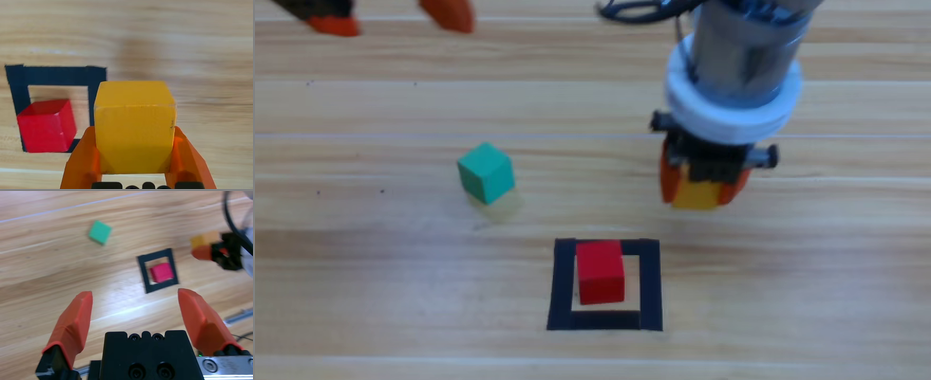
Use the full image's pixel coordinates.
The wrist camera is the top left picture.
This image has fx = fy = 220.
the yellow cube seen at (134, 126)/the red cube seen at (47, 126) closer to camera:
the yellow cube
grip width for the red cube seen at (47, 126):
54 mm
